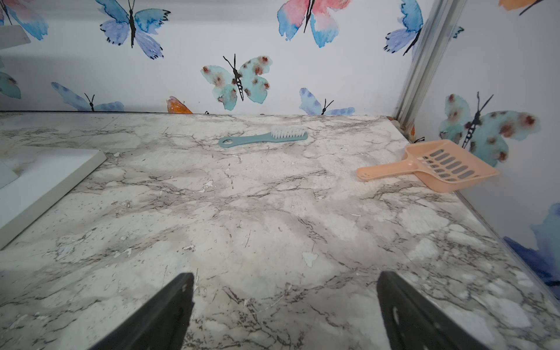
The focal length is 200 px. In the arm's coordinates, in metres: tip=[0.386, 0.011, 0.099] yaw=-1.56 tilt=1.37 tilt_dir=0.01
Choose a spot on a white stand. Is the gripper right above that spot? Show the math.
White stand: pixel (51, 169)
Spot straight below the gripper: (283, 344)
Offset right in the picture: about -0.313 m
Offset up in the picture: about 0.162 m
Picture right, in the arm's axes = (cos(yaw), sin(yaw)) = (cos(-1.56), sin(-1.56)) = (0.011, -1.000)
Picture up, in the arm's axes = (-sin(yaw), cos(yaw)) = (1.000, 0.011)
Move = offset right * picture right + offset up * picture up = -0.313 * (0.011, -1.000) + 0.162 * (1.000, 0.011) = (0.159, 0.315) m
New position = tip + move = (0.386, 0.011) + (0.159, 0.315) = (0.545, 0.326) m
Distance to move = sqrt(0.159^2 + 0.315^2) = 0.353 m
Lined up (within 0.02 m)? 0.353 >= 0.02, so no
